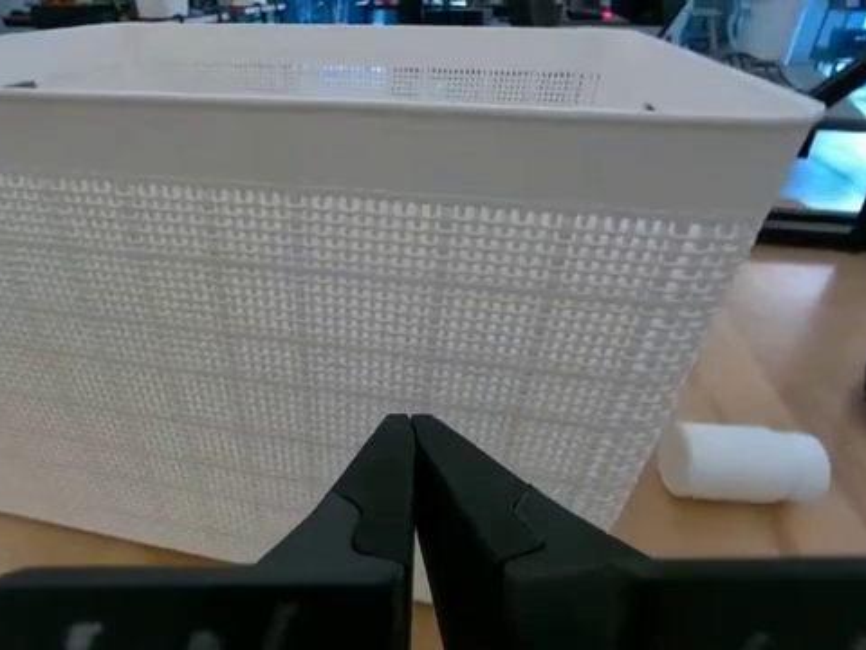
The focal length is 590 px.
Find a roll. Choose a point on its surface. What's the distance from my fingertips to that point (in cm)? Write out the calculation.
Where the fingertips would meet: pixel (405, 433), depth ≈ 11.0 cm
Roll: pixel (726, 463), depth ≈ 29.8 cm
Ahead = object depth − fingertip depth = 29.8 − 11.0 = 18.8 cm
Right of the fingertips ≈ 18.3 cm
Down from the fingertips ≈ 4.9 cm
Straight-line distance = √(ahead² + right² + down²) = √(18.8² + 18.3² + 4.9²) = 26.7 cm
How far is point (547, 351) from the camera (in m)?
0.169
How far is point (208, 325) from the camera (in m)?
0.191
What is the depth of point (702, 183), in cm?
13.3
